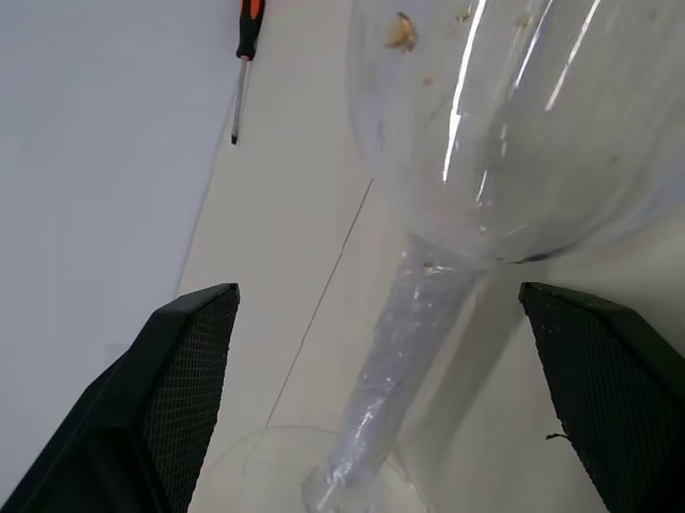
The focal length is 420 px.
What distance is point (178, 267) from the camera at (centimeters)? 60.2 centimeters.
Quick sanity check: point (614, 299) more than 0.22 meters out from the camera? No.
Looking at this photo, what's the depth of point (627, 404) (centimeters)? 6.6 centimeters.
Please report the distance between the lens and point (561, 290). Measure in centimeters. 9.2 centimeters.
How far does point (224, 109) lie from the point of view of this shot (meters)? 0.491 meters.
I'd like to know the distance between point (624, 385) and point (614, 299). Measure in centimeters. 3.0 centimeters.
